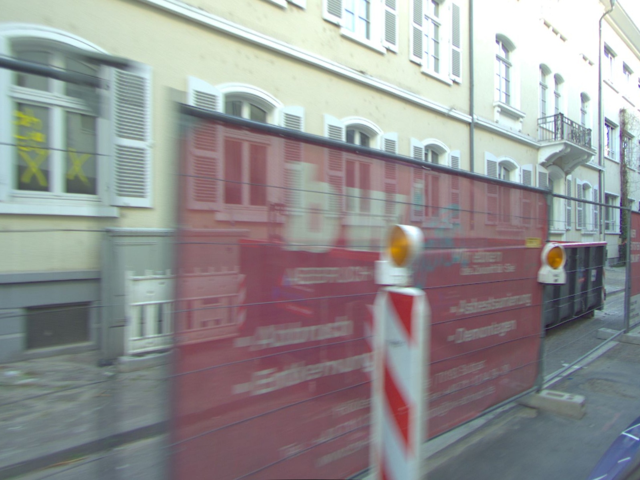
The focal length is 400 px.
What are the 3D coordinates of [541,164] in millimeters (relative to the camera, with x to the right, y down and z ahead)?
(8149, -2693, 14695)

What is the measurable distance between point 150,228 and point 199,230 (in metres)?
0.34

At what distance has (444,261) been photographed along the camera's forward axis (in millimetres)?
2707

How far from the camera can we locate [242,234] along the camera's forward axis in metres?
1.66

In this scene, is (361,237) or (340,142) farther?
(361,237)

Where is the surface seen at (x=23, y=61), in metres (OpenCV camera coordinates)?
(-0.90, -0.52, 1.18)

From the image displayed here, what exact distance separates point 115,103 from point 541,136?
16.5 meters

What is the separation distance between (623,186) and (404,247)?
2655cm

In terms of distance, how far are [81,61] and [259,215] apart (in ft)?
2.83

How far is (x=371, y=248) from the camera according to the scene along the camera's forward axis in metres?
2.10

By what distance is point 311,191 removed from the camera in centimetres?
178

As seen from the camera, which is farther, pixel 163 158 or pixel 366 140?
pixel 163 158

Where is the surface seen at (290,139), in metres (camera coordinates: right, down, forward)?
(-0.13, -0.41, 1.69)

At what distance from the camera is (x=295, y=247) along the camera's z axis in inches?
76.5

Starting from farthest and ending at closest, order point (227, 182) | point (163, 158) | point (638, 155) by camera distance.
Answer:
1. point (638, 155)
2. point (163, 158)
3. point (227, 182)

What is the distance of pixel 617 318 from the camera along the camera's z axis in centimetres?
768

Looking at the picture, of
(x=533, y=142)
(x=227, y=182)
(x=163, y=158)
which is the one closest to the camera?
(x=227, y=182)

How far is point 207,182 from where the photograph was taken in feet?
4.68

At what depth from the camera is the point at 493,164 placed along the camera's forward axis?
12.5 metres

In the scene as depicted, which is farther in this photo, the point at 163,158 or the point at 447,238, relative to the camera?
the point at 163,158

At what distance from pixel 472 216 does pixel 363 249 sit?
3.86 ft

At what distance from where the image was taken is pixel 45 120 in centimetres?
520

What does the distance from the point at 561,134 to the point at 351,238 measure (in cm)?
1832
